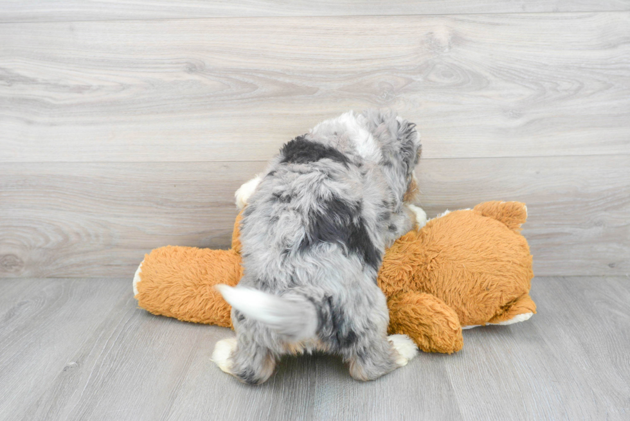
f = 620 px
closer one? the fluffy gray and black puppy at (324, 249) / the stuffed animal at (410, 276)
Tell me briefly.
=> That's the fluffy gray and black puppy.
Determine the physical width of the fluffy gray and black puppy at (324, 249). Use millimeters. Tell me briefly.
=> Probably around 157 millimeters.
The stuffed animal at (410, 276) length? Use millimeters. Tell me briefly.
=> Somewhere around 504 millimeters.
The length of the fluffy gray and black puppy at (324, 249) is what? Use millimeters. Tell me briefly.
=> Roughly 324 millimeters.
